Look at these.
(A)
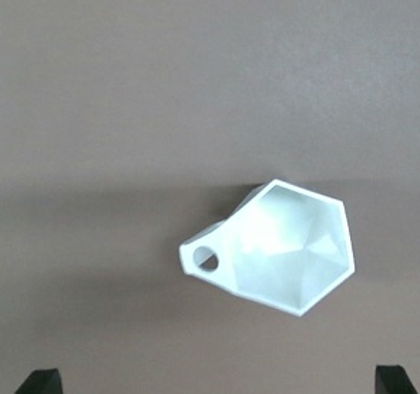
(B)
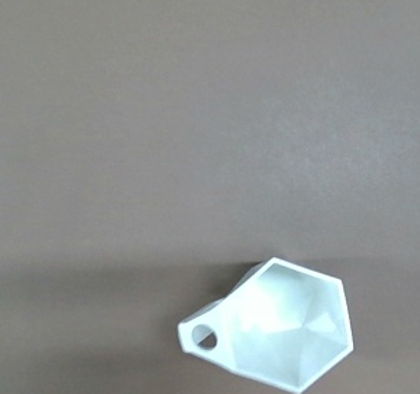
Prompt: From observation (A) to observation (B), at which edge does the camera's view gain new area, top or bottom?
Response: Top

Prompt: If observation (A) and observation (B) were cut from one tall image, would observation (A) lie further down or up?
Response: Down

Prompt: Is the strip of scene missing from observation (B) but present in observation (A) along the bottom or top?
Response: Bottom

